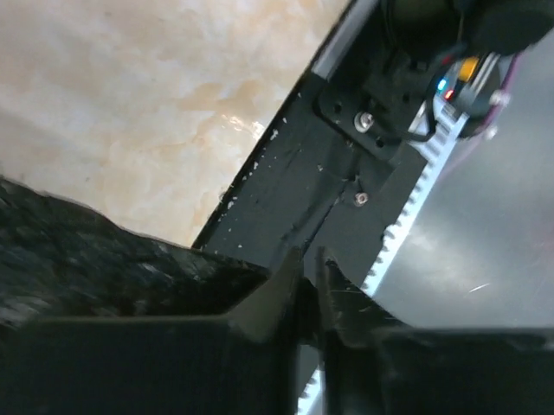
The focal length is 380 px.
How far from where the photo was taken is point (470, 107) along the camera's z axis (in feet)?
0.96

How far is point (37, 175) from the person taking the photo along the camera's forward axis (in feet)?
0.68

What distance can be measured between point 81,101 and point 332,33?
162mm

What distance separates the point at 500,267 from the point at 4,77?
1.235 ft

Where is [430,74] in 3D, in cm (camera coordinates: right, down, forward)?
(11.3, -9.8, 26.5)

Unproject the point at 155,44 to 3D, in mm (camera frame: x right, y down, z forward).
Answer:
(-69, -94, 221)

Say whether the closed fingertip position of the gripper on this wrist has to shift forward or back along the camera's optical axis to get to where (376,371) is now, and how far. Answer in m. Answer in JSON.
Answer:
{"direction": "back", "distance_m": 0.115}

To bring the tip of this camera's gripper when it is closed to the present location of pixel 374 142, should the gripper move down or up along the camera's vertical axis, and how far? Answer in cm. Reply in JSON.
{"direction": "up", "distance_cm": 6.5}

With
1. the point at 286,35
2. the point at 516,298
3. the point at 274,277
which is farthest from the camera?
the point at 516,298

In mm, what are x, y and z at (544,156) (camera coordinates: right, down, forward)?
(250, -48, 325)

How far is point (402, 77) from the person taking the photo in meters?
0.26

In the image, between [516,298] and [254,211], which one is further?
[516,298]

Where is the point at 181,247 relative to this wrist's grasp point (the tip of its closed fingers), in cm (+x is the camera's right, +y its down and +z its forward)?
(-7.0, 0.5, 8.2)

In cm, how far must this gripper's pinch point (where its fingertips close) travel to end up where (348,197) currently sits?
12.3

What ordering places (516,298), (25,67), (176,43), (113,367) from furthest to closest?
(516,298) > (176,43) > (25,67) > (113,367)

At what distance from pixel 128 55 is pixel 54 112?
50mm

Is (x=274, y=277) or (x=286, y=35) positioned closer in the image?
(x=274, y=277)

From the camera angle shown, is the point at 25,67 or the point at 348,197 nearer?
the point at 25,67

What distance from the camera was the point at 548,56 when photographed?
1.043ft

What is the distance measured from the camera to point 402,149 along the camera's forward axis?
27.2 cm

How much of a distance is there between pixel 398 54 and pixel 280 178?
12.1cm

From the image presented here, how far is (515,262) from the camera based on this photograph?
32.2 centimetres

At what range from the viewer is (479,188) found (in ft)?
0.99

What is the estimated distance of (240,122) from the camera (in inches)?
9.42

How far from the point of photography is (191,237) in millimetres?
235

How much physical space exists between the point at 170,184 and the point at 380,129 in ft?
0.48

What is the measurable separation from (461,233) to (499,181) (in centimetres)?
6.0
